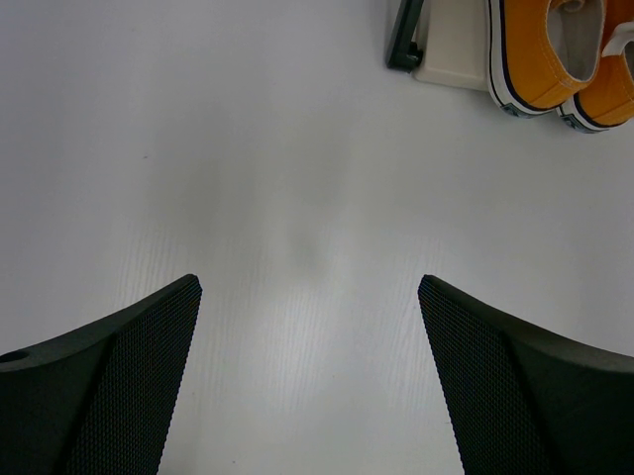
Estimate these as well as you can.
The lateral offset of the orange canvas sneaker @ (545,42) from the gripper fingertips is seventeen centimetres right.
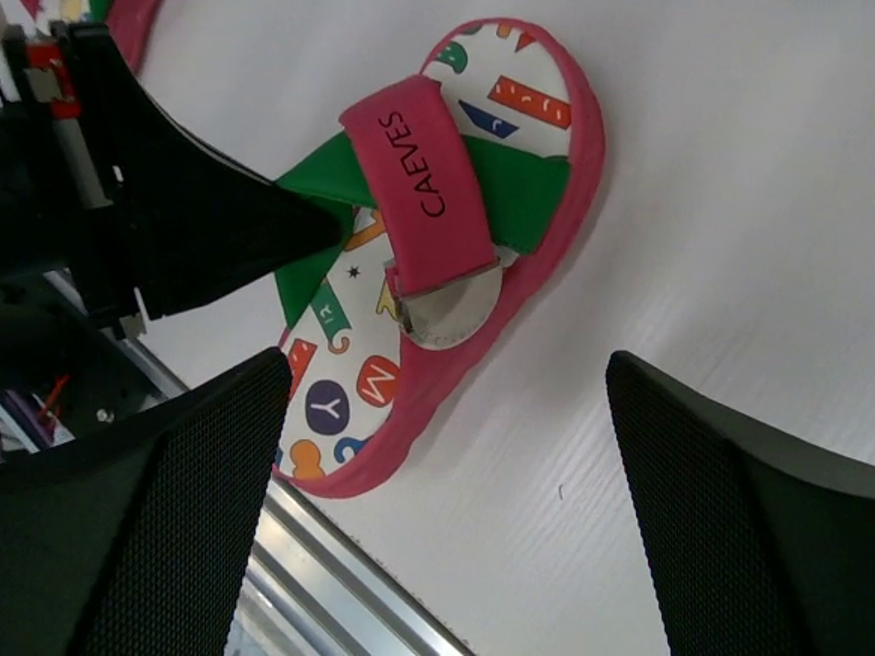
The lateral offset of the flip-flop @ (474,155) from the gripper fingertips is one centimetre right.
